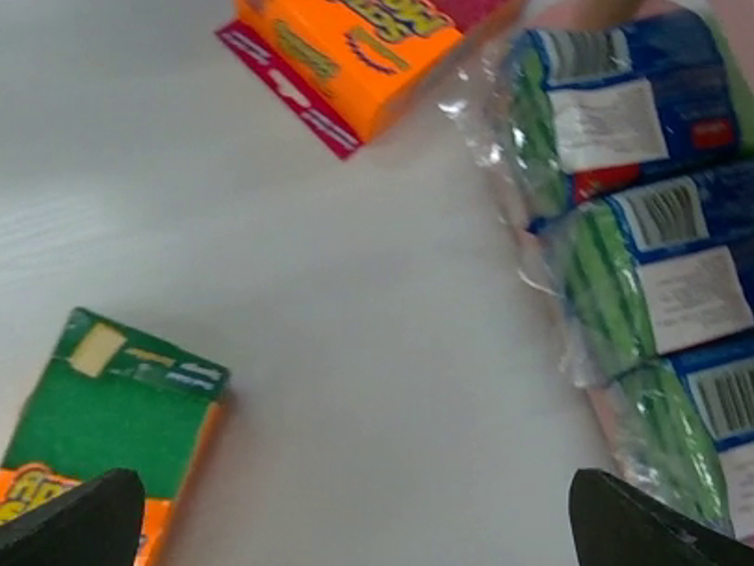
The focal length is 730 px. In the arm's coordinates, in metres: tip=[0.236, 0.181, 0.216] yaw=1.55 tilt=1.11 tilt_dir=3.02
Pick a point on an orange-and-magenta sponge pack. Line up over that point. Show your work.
Orange-and-magenta sponge pack: pixel (348, 17)
Going straight down, the gripper lands at: (272, 522)
Offset right in the image ≈ 0.026 m
Offset up in the image ≈ 0.246 m
Image right, in the arm's axes = (cos(yaw), sin(yaw)) = (cos(1.55), sin(1.55)) = (0.021, 1.000)
Image up, in the arm's axes = (-sin(yaw), cos(yaw)) = (-1.000, 0.021)
Move = offset right × image right + offset up × image up = 0.026 × (0.021, 1.000) + 0.246 × (-1.000, 0.021) = (-0.245, 0.031) m
New position = tip + move = (0.236, 0.181) + (-0.245, 0.031) = (-0.009, 0.212) m
Distance to move = √((-0.245)² + 0.031²) = 0.247 m
Lined up before the move (within 0.02 m)? 0.247 ≥ 0.02, so no
